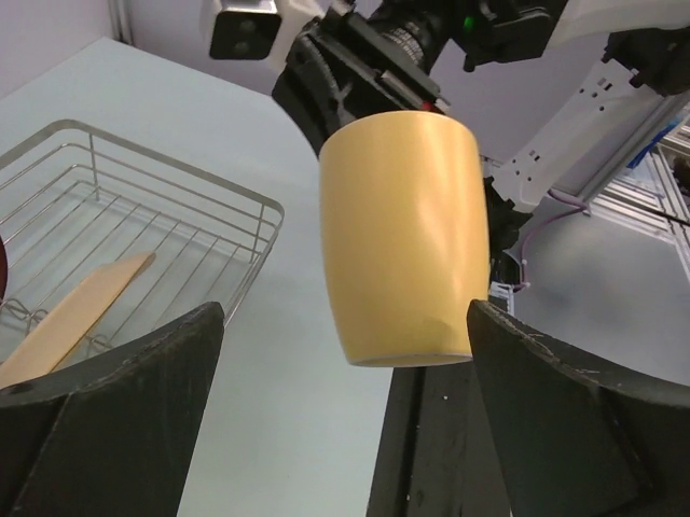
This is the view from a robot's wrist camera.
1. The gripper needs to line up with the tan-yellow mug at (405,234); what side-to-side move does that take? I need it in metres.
right by 0.026 metres
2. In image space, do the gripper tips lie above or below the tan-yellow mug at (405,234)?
below
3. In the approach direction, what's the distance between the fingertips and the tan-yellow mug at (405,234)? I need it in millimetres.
38 millimetres
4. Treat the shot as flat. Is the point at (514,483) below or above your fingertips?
below
